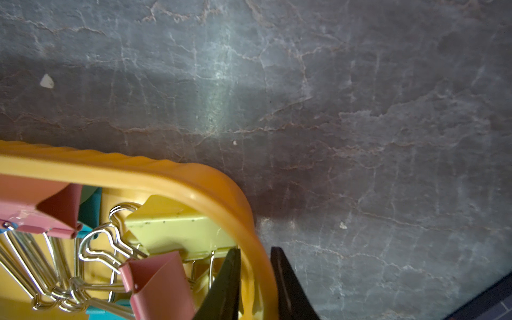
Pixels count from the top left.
The distance separating the pink binder clip located at (40, 204) from the fingertips is one hundred seventeen millimetres.
